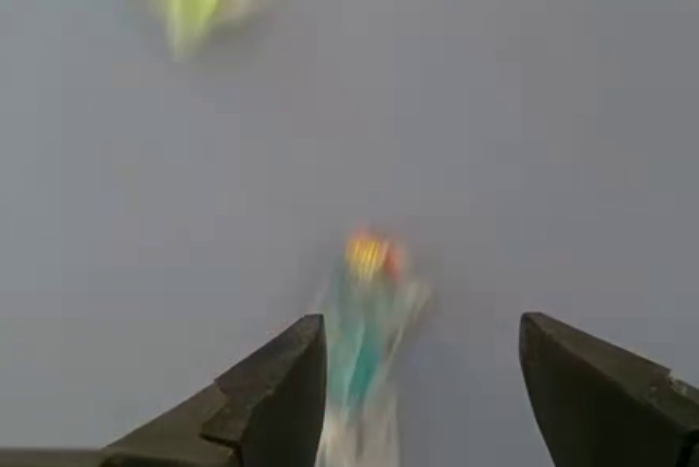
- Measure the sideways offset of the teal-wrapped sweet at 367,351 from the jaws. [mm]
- Left 12 millimeters
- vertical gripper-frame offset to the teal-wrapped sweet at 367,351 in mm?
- Down 19 millimeters
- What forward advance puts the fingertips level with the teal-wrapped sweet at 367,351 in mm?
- 28 millimeters
